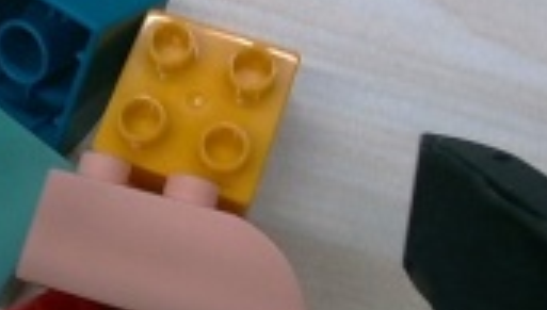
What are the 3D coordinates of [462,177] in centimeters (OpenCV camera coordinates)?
(2.2, 0.3, 9.0)

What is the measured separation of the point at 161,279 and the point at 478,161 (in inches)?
1.95

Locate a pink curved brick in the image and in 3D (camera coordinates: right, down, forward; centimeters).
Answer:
(161,270), at (-1.8, 1.8, 11.0)

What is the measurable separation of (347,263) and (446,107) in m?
0.040

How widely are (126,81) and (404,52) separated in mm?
64

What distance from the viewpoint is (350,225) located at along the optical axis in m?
0.148

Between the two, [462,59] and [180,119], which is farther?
[462,59]

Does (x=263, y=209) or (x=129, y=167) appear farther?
(x=263, y=209)

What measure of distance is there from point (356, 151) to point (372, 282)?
27 mm

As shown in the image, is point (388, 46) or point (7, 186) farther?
point (388, 46)

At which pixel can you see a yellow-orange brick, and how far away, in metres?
(196, 110), 0.130 metres

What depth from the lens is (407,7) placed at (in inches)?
6.41

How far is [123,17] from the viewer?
0.424 feet

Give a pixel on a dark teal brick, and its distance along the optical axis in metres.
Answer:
(43, 33), 0.128 metres

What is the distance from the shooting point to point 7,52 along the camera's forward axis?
0.134 meters

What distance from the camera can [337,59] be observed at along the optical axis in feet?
0.518

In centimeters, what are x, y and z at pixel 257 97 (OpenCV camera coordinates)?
(-0.3, -1.1, 13.1)

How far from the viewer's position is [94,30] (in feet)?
0.399

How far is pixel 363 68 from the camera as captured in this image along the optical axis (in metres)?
0.158

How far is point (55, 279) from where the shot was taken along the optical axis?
0.109m
